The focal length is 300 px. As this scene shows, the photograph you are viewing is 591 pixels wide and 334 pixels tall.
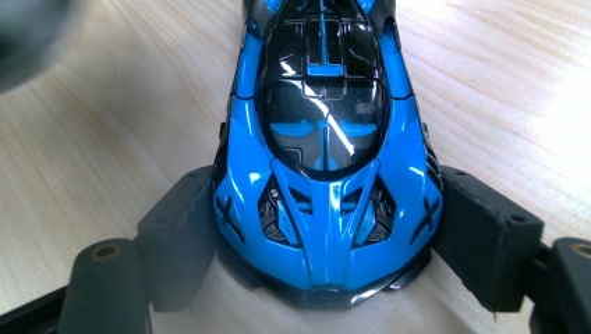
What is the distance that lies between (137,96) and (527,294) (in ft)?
0.50

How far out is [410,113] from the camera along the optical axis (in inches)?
3.04

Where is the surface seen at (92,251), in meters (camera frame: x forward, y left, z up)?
(0.061, 0.041, -0.017)

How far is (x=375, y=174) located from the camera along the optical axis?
72 millimetres

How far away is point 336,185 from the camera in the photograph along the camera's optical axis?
7.1 centimetres

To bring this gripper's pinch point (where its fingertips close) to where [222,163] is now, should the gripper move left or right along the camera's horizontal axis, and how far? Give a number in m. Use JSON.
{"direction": "left", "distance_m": 0.027}

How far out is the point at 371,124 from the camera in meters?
0.07

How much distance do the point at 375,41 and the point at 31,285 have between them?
0.13 meters

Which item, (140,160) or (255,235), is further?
(140,160)

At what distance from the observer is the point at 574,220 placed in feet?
0.34

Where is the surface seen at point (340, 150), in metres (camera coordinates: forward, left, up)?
(0.072, -0.011, 0.004)

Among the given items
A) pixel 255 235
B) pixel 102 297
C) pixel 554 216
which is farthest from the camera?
pixel 554 216

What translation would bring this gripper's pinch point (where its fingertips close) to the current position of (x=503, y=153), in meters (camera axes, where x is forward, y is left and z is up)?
(0.006, -0.074, 0.012)

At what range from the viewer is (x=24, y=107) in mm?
133

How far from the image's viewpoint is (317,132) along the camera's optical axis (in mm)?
72

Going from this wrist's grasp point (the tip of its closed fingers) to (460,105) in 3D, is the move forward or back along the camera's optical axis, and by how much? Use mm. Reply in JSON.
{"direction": "forward", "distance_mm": 19}

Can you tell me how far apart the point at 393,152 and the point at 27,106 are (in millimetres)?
157

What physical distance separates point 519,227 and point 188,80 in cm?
13.4

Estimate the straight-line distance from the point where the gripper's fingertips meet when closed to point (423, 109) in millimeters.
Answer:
59

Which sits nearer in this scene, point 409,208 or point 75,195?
point 409,208

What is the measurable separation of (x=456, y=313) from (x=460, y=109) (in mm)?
83

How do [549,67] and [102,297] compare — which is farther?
[549,67]

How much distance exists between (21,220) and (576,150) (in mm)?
210

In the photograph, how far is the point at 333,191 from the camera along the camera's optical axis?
70 millimetres

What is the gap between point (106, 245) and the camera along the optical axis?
0.06 metres

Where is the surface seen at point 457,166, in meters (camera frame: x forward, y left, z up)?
(0.116, -0.063, 0.000)

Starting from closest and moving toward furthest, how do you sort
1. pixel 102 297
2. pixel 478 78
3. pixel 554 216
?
pixel 102 297
pixel 554 216
pixel 478 78
